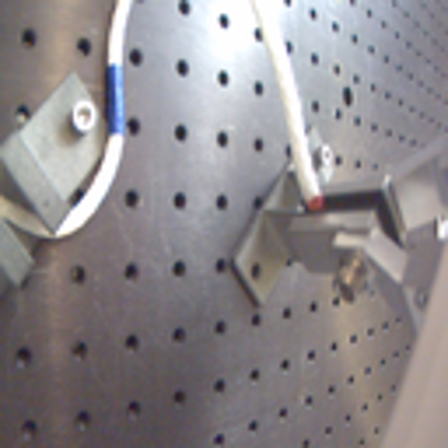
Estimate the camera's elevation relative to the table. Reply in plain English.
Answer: It's 152 mm up.
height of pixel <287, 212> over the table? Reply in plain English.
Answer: It's 22 mm up.
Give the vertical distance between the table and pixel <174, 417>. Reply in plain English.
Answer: It's 0 mm up.
